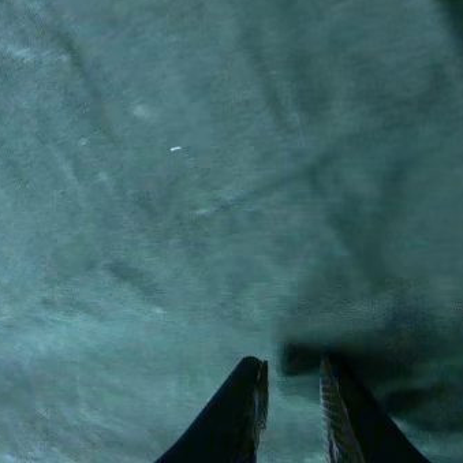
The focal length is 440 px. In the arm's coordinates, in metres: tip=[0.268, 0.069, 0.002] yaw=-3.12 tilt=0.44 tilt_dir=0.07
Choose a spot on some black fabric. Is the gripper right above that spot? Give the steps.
Black fabric: at (195, 163)
Spot straight below the gripper: (317, 338)
Gap right in the image ≈ -0.032 m
Gap up in the image ≈ 0.039 m
Image right, in the arm's axes = (cos(yaw), sin(yaw)) = (cos(-3.12), sin(-3.12)) = (-1.000, -0.022)
Image up, in the arm's axes = (-sin(yaw), cos(yaw)) = (0.022, -1.000)
Move = gap right × image right + gap up × image up = -0.032 × (-1.000, -0.022) + 0.039 × (0.022, -1.000) = (0.033, -0.038) m
New position = tip + move = (0.268, 0.069) + (0.033, -0.038) = (0.301, 0.031) m
Length of the move = √(0.033² + (-0.038)²) = 0.050 m
Lined up (within 0.02 m)? 0.050 ≥ 0.02, so no
